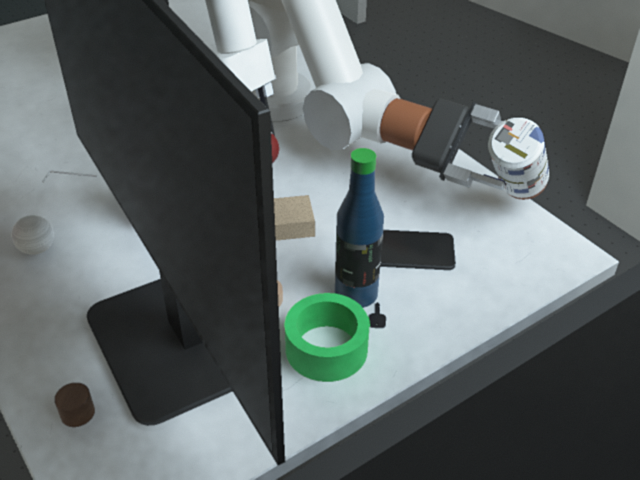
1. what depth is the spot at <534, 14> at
346.3 centimeters.
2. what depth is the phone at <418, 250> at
112.2 centimeters.
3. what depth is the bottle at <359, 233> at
95.8 centimeters.
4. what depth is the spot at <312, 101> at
118.9 centimeters.
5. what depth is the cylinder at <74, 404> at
88.6 centimeters.
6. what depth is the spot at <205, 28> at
164.5 centimeters.
